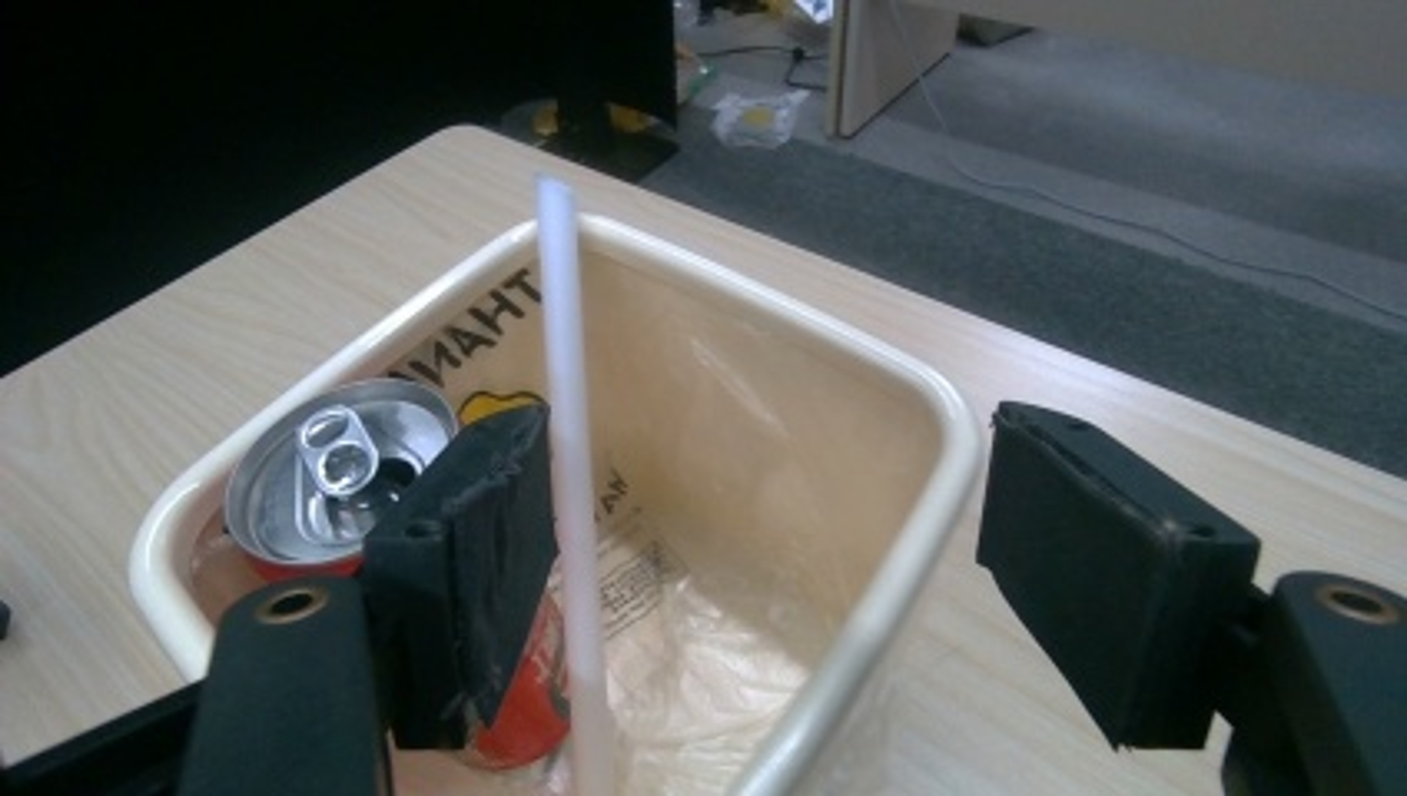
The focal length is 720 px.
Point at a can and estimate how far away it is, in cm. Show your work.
Position in the image: (330, 469)
Edge pixels: (257, 572), (397, 378)
Apparent size = √((397 - 257)² + (572 - 378)²) = 239 px
Actual size ≈ 5.4 cm
Depth = focal length × actual size / apparent size = 720 × 5.4 / 239 = 16.3 cm
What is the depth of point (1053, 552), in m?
0.081
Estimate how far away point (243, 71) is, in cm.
87.7
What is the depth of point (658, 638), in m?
0.285
